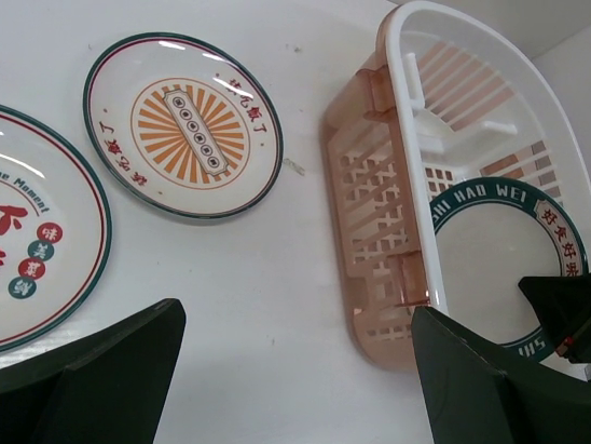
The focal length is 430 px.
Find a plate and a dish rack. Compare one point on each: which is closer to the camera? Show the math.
Plate: pixel (38, 207), depth ≈ 34.6 cm
Dish rack: pixel (445, 107), depth ≈ 59.9 cm
Depths: 34.6 < 59.9
Closer: plate
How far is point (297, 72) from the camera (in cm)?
53.9
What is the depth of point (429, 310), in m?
0.135
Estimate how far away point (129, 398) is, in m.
0.110
